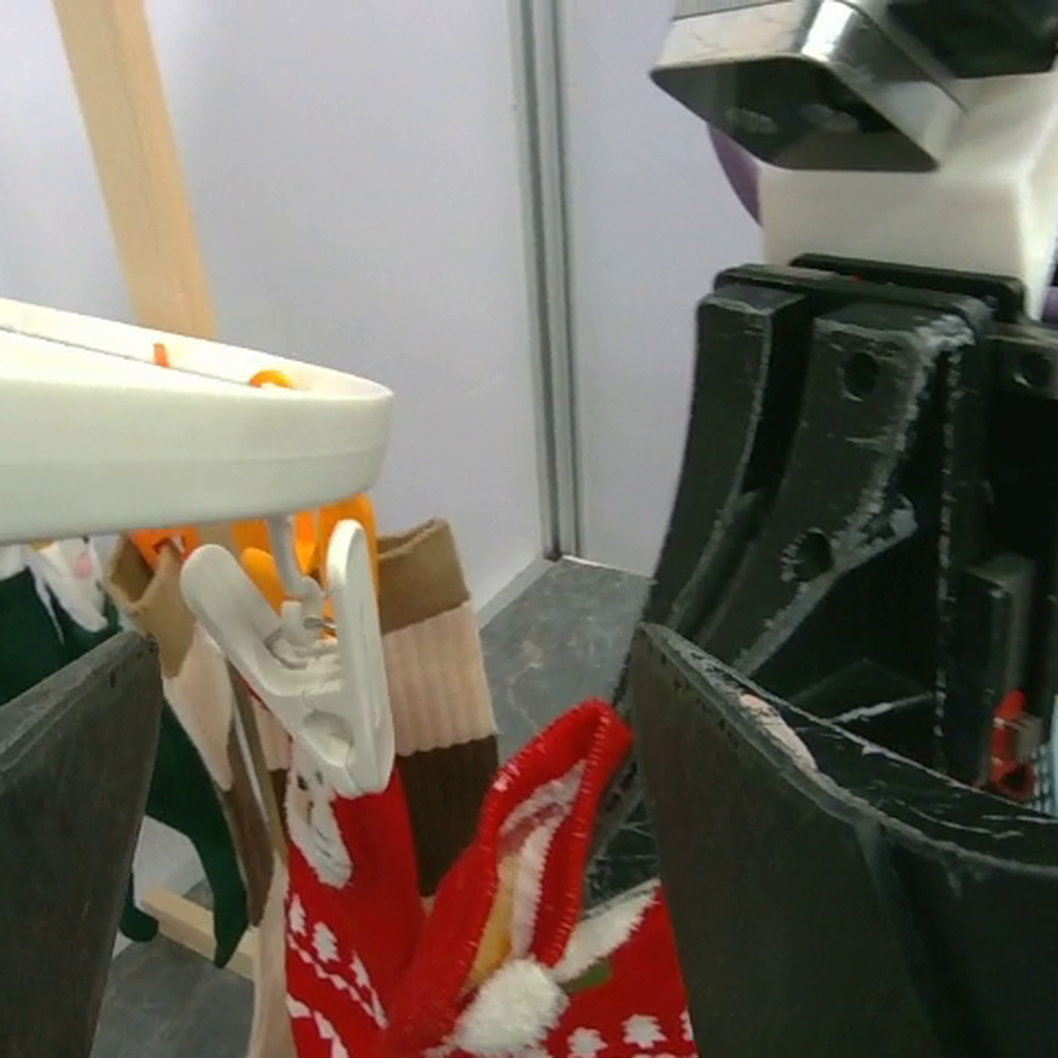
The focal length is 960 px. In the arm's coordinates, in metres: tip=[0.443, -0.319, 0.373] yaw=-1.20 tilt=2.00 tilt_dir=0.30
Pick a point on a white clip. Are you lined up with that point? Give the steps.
White clip: at (303, 649)
Where the gripper would land if it went straight down: (438, 898)
Offset right in the picture ≈ -0.016 m
Offset up in the picture ≈ 0.011 m
Picture right, in the arm's axes = (cos(yaw), sin(yaw)) = (cos(-1.20), sin(-1.20)) = (0.362, -0.932)
Picture up, in the arm's axes = (-sin(yaw), cos(yaw)) = (0.932, 0.362)
Move = offset right * picture right + offset up * picture up = -0.016 * (0.362, -0.932) + 0.011 * (0.932, 0.362) = (0.004, 0.019) m
Goal = tip + move = (0.443, -0.319) + (0.004, 0.019) = (0.447, -0.300) m
Distance to move = sqrt(0.004^2 + 0.019^2) = 0.019 m
Lined up (within 0.02 m)? 0.019 < 0.02, so yes
